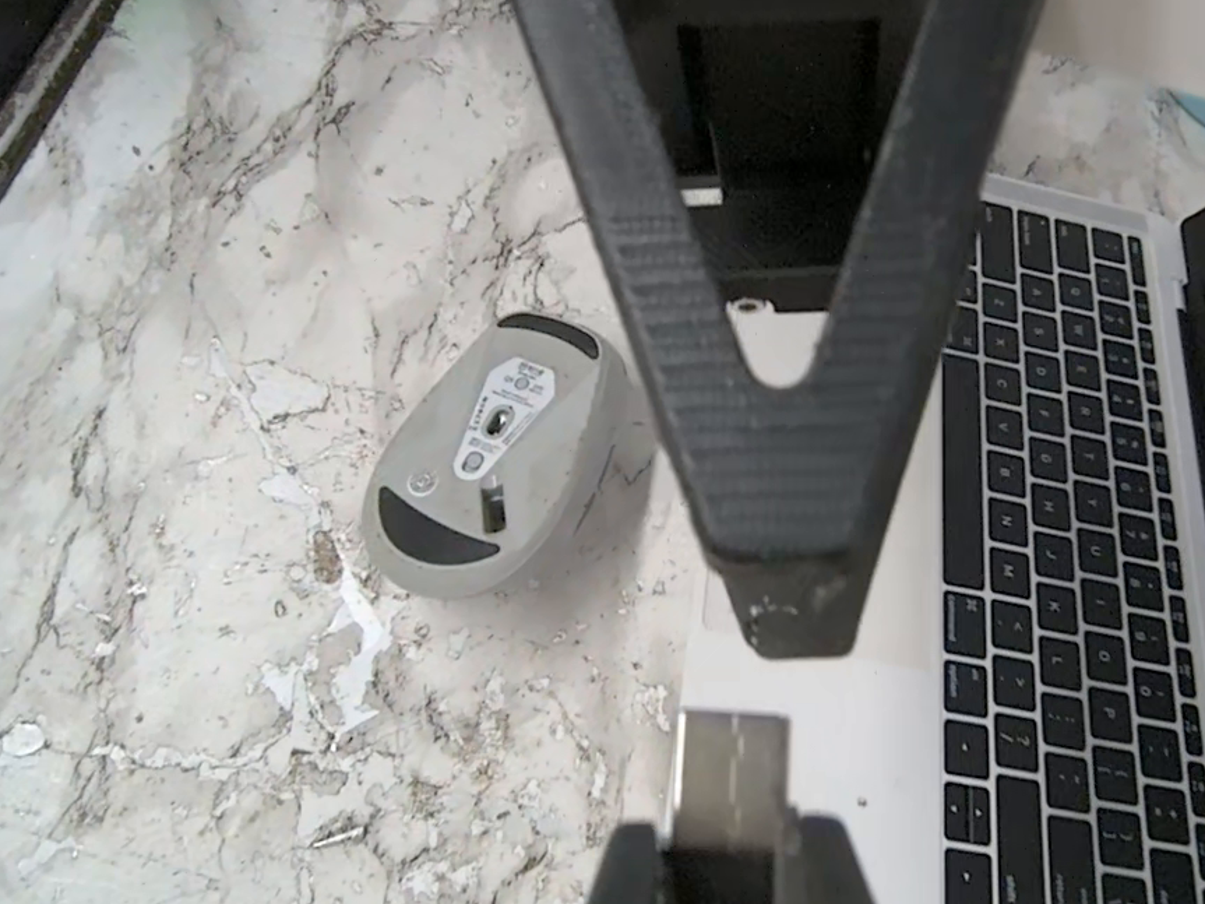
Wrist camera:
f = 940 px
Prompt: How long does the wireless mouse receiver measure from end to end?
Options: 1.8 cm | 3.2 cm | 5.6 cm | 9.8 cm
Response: 9.8 cm

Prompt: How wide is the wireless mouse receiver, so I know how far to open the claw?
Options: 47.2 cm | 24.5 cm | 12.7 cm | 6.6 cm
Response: 6.6 cm

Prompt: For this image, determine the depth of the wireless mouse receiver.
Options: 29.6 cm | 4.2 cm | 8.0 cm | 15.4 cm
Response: 29.6 cm

